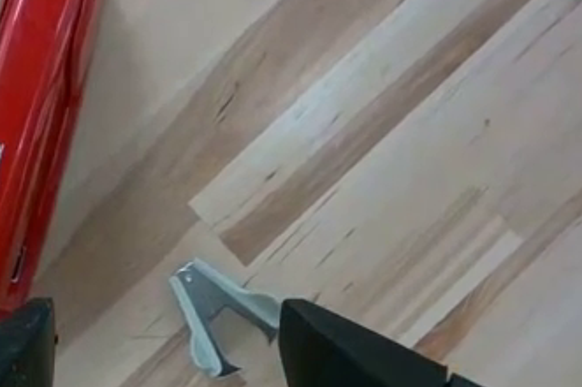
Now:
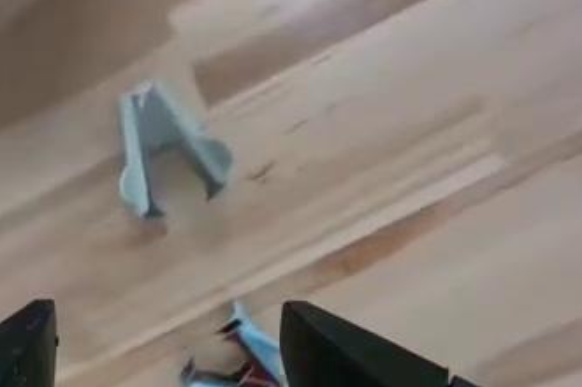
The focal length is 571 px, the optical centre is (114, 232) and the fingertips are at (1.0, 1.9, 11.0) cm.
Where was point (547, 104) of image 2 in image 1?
[538, 176]
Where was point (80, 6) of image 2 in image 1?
[117, 215]
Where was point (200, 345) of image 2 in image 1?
out of view
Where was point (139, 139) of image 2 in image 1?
[196, 309]
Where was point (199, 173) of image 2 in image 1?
[255, 323]
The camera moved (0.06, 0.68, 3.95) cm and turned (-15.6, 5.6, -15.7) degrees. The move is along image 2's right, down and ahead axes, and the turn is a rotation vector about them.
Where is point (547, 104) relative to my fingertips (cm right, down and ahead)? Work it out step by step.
Match in image 1: (538, 176)
Lens distortion: small
Without the rotation = (538, 176) rotated by (15.6, -5.6, 15.7) degrees = (491, 132)
Parallax in x = 491 − 547 = -56 px
Pixels from centre = 491 − 114 = 377 px
Depth = (focal length × move right − pixels from centre × move ahead) / parallax = (571 × 0.06 − 377 × 3.95) / (-56) = (34.26 − 1489.15) / (-56) = -1454.89 / (-56) = 26.0 cm
Right of the camera ≈ 20.0 cm
Down from the camera ≈ -5.9 cm
From the fingertips = (right, down, depth) − fingertips = (20.0, -5.9, 26.0) − (1.0, 1.9, 11.0) = (19.0, -7.8, 15.0) cm
Between the fingers? no
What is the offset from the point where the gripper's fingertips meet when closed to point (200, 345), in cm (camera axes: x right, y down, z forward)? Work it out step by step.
Match in image 1: out of view, so can't triangulate
Depth ≈ 28.5 cm
Right of the camera = (x − centre x) × depth / focal length = (200 − 114) × 28.5 / 571 = 4.3 cm
Down from the camera = (y − centre y) × depth / focal length = (345 − 232) × 28.5 / 571 = 5.6 cm
From the fingertips = (right, down, depth) − fingertips = (4.3, 5.6, 28.5) − (1.0, 1.9, 11.0) = (3.3, 3.7, 17.5) cm
Between the fingers? no
